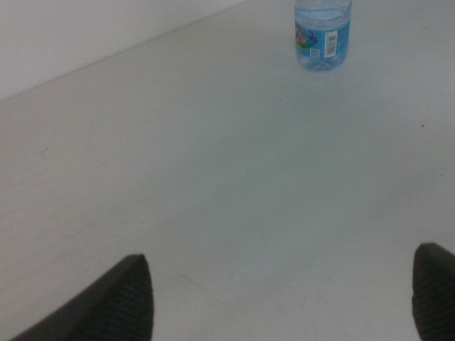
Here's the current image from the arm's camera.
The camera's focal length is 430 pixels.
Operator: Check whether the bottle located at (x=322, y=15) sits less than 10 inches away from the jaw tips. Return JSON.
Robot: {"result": false}
